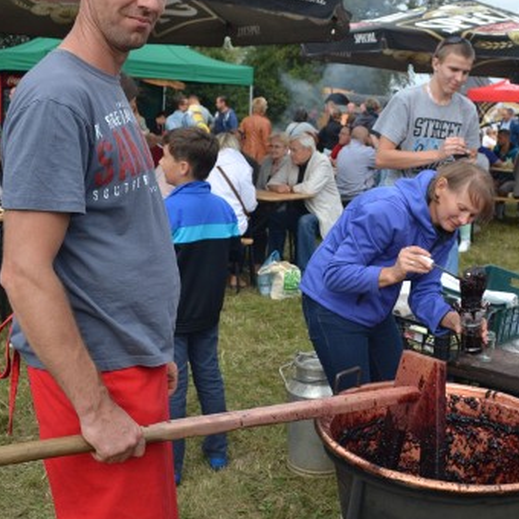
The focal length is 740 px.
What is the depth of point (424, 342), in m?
3.711
